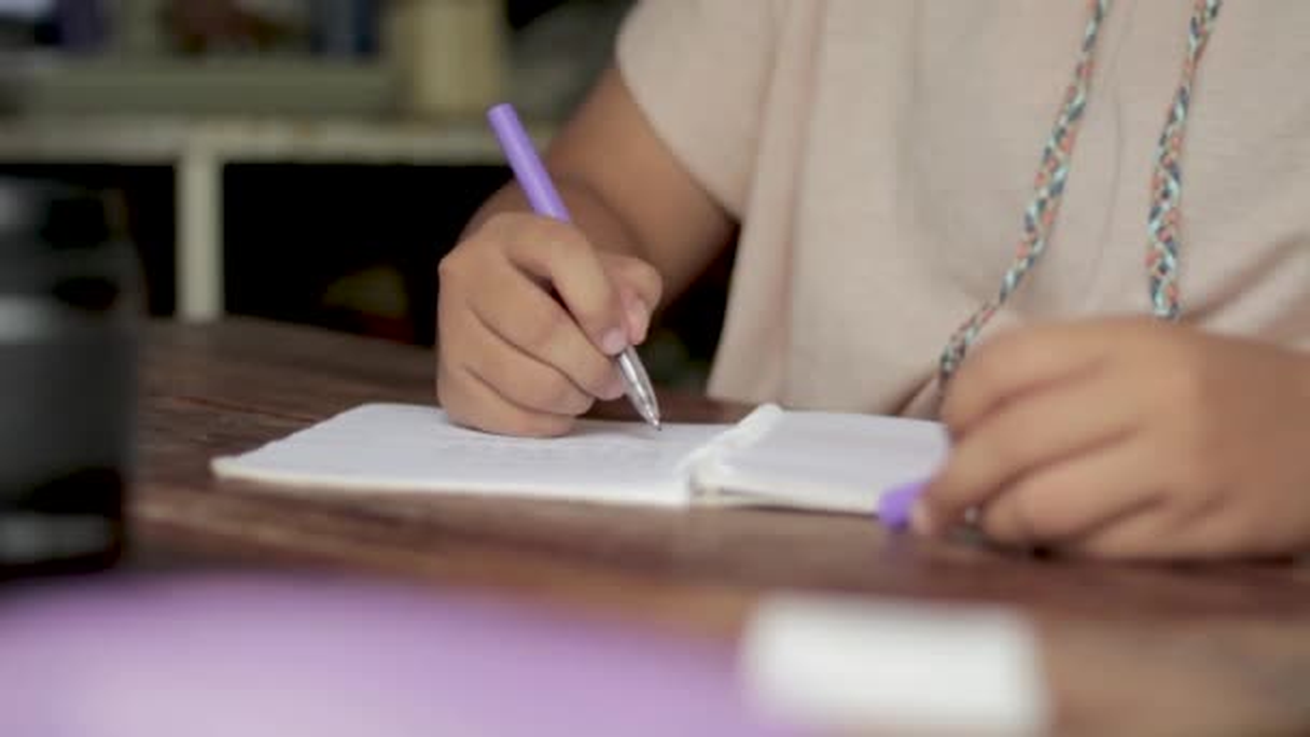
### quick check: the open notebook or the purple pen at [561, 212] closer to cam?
The open notebook

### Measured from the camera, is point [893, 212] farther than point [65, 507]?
Yes

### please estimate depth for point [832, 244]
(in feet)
~4.4 ft

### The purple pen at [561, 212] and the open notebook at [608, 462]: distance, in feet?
~0.6 ft

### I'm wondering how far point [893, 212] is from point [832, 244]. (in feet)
~0.1 ft

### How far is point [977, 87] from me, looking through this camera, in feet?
~4.3 ft

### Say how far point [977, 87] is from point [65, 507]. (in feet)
~1.9 ft

